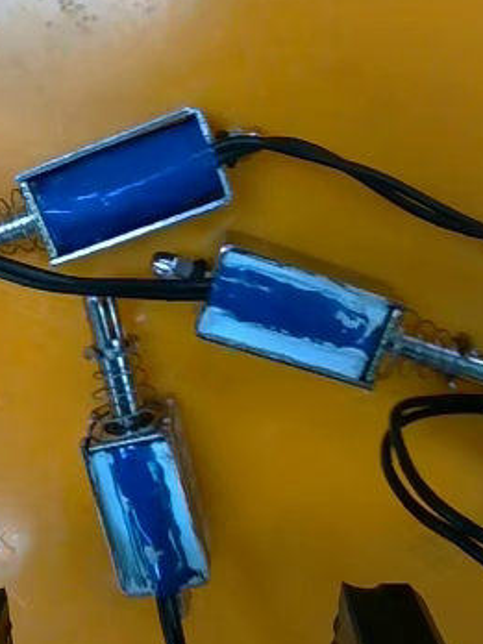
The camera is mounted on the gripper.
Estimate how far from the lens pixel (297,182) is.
~0.120 metres
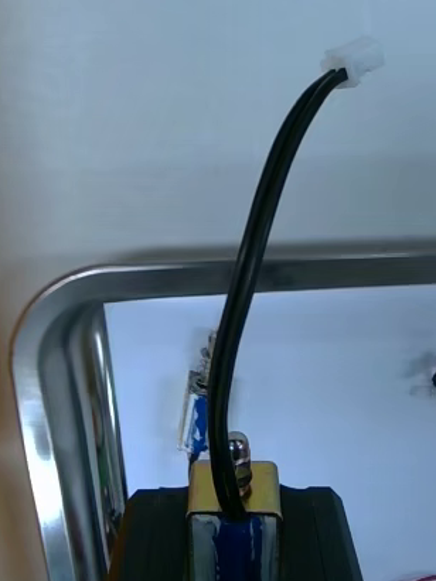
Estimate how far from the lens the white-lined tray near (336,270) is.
~0.186 metres
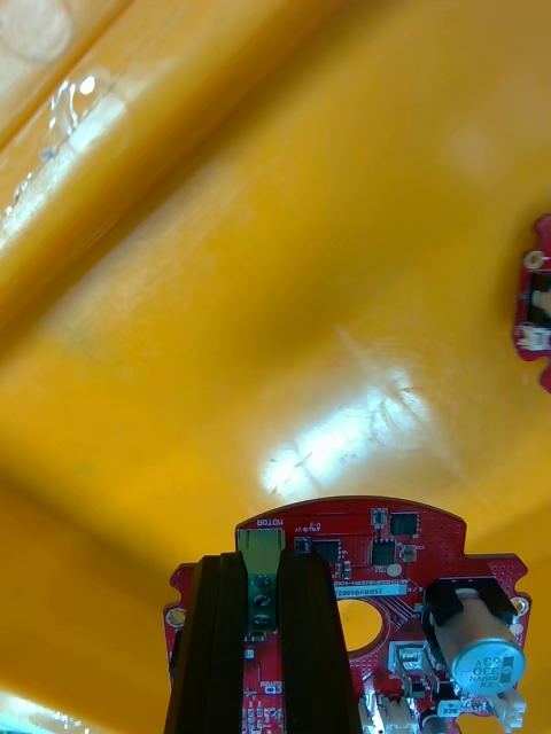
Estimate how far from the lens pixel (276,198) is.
~0.143 metres
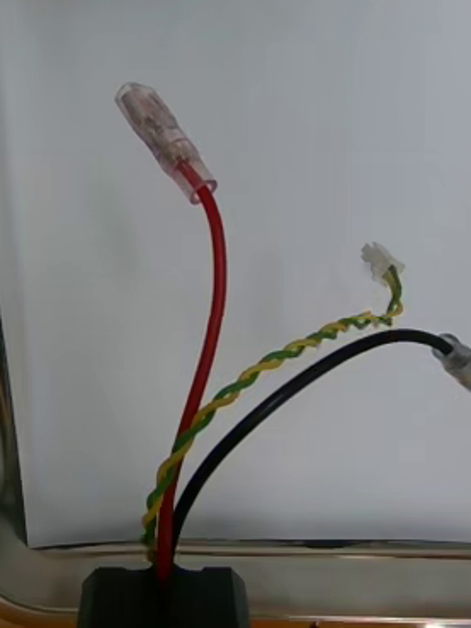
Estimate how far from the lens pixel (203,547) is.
~0.256 metres
